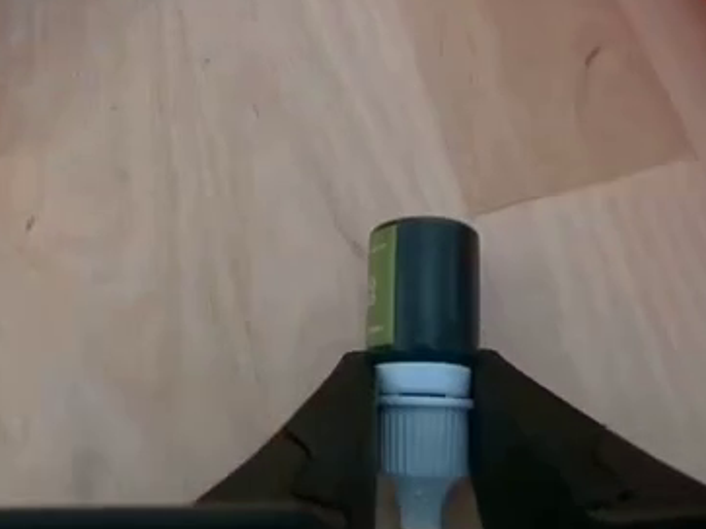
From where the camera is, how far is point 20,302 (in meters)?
0.12

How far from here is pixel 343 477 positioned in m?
0.06

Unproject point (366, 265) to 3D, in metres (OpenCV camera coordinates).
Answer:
(0.002, 0.000, 0.118)

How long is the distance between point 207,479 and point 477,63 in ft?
0.32

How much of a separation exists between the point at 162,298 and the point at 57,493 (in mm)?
38

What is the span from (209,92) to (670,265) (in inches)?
3.86

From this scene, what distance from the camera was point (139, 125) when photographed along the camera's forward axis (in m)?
0.13

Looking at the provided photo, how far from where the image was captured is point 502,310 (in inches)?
4.51

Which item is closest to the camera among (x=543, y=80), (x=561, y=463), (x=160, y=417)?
(x=561, y=463)

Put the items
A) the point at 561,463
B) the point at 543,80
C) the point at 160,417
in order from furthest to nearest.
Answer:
the point at 543,80 > the point at 160,417 > the point at 561,463

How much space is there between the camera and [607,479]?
6.2 cm

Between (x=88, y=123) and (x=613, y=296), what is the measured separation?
0.11 m

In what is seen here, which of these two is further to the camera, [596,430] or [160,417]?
[160,417]

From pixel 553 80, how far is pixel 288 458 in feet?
0.33

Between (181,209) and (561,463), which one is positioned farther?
(181,209)

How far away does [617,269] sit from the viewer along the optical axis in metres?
0.12

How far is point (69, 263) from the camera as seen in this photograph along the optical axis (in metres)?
0.12

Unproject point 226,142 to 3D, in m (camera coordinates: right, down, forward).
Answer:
(-0.026, -0.025, 0.128)

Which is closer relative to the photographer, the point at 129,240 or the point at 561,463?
the point at 561,463

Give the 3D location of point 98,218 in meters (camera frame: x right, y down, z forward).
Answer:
(-0.050, -0.009, 0.123)

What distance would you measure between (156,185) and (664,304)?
10.0 cm

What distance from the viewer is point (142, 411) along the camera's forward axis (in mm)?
110

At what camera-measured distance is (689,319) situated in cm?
11.3
